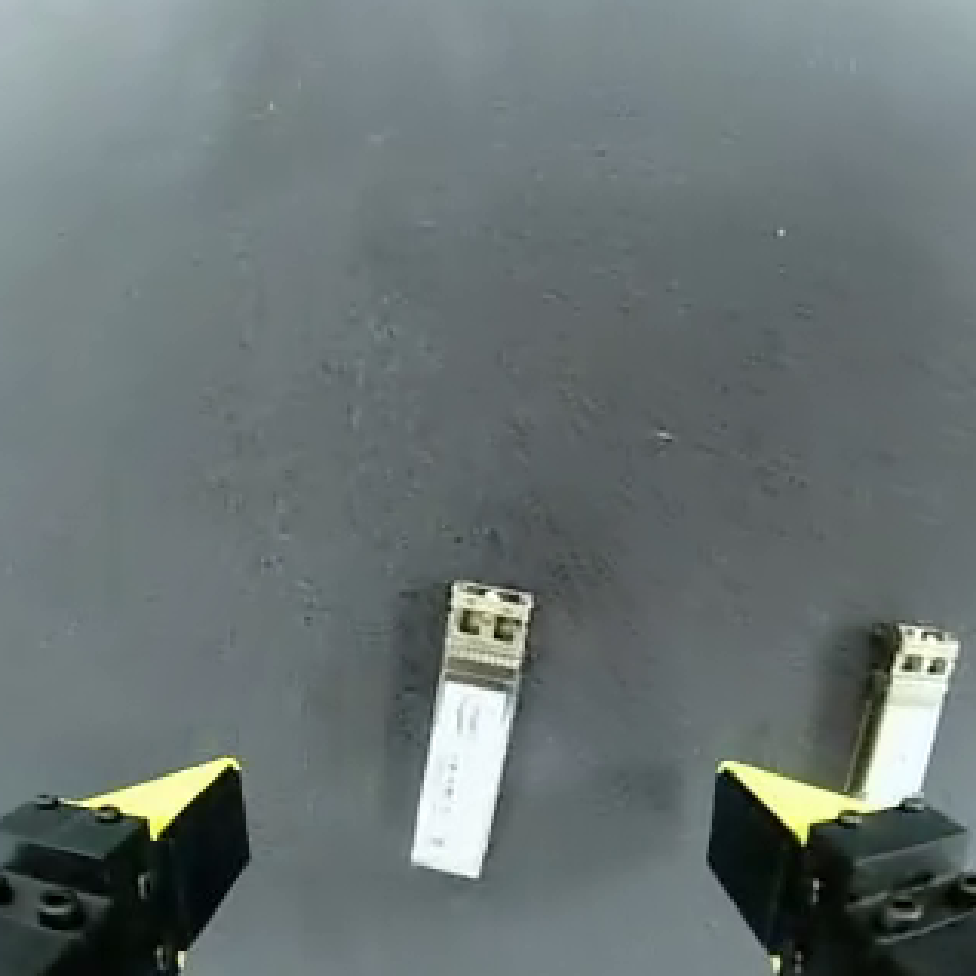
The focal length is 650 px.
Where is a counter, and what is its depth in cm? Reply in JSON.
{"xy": [692, 247], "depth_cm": 12.0}
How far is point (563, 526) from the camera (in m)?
0.12
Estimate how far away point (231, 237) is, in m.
0.14
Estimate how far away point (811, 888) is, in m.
0.07
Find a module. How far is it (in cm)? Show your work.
Location: (471, 685)
Opposite edges: (430, 723), (512, 736)
Span in pixels = sqrt((512 - 430)**2 + (736 - 723)**2) = 83 px
Physical span ~ 1.5 cm
Depth = focal length * physical span / span in pixels = 650 * 1.5 / 83 = 11.7 cm
